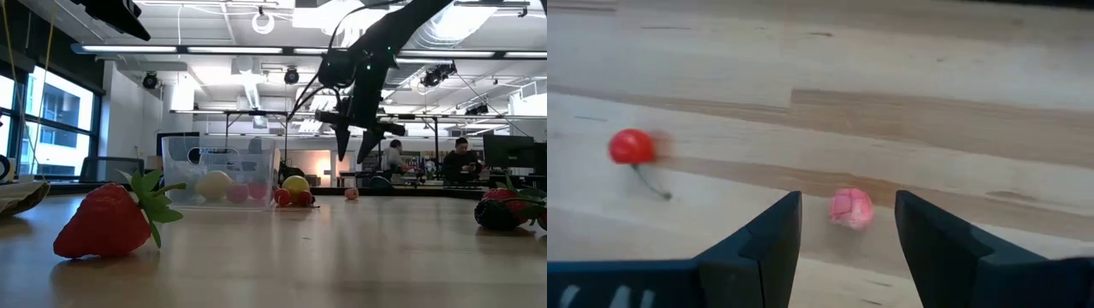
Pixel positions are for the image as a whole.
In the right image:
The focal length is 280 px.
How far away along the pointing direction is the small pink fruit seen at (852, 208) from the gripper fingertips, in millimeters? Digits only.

50

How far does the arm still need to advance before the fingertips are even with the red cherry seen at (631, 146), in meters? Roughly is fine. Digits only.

0.09

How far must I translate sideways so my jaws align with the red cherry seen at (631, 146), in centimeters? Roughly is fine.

left by 15

